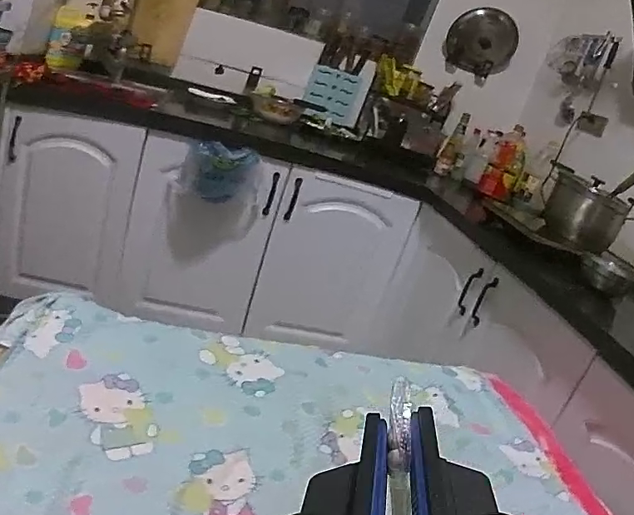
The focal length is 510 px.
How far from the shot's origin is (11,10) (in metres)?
1.274

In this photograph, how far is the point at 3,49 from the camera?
3.885 feet

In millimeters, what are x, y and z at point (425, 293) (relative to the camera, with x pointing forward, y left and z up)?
(1404, -301, -98)

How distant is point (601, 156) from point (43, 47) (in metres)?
1.989

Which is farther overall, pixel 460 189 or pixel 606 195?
pixel 460 189

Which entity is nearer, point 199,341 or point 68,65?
point 199,341

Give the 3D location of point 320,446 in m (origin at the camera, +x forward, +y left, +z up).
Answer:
(0.566, -0.001, -0.217)

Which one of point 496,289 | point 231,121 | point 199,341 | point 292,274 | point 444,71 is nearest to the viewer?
point 199,341

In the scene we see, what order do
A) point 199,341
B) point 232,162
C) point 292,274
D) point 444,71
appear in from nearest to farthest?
1. point 199,341
2. point 232,162
3. point 292,274
4. point 444,71

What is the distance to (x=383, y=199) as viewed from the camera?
1502mm

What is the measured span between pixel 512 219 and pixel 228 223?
2.522 ft

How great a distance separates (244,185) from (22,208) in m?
0.654

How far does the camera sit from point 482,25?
5.946 ft

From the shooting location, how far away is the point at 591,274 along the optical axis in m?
0.988

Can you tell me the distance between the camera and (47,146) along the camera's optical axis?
1245 mm

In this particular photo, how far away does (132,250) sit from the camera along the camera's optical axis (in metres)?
1.418

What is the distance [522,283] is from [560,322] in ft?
0.510

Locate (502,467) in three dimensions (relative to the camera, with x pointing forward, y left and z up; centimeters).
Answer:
(60.7, -24.2, -27.7)

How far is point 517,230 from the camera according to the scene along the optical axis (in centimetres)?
122.2

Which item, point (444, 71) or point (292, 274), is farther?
point (444, 71)

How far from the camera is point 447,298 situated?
4.280ft

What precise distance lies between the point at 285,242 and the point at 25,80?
0.891 metres

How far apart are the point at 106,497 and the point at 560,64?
2.077 metres
